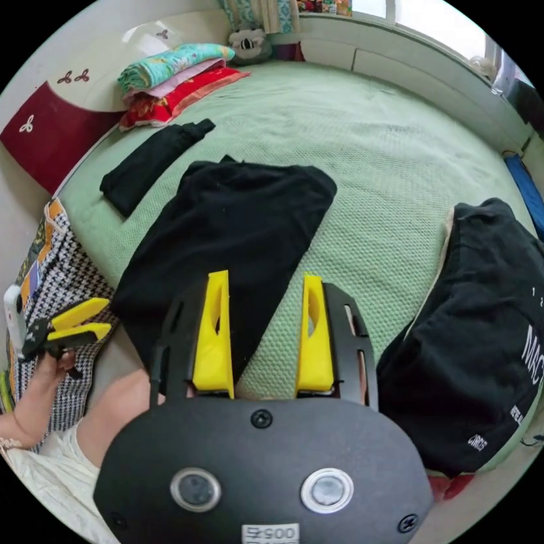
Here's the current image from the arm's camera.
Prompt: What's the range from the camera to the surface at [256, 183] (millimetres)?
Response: 262 millimetres or so.

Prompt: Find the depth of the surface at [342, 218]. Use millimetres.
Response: Its depth is about 246 millimetres.

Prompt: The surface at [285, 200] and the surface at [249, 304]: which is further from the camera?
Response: I'd go with the surface at [285, 200].

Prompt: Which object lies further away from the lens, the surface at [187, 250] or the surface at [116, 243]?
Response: The surface at [116, 243] is deeper.

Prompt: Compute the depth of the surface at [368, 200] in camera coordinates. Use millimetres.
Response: Approximately 252 millimetres.

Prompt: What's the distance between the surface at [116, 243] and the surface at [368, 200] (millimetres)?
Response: roughly 475 millimetres

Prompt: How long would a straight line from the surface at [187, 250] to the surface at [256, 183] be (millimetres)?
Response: Straight line: 144 millimetres.

